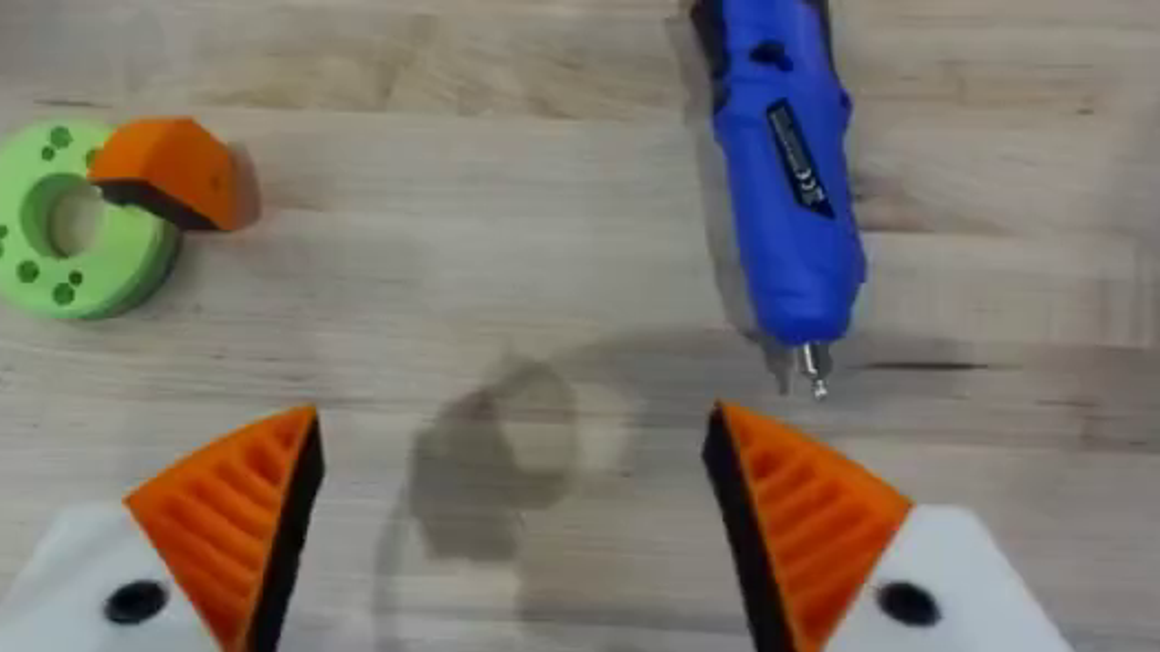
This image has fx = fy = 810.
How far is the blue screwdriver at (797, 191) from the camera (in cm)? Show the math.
True size: about 4.4 cm
Edges: (734, 204), (847, 182)
Size in pixels = sqrt((847 - 734)^2 + (204 - 182)^2) = 115 px
Depth = focal length * true size / size in pixels = 810 * 4.4 / 115 = 31.0 cm
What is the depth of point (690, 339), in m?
0.359
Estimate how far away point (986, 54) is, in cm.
35.5
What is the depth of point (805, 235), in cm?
31.5
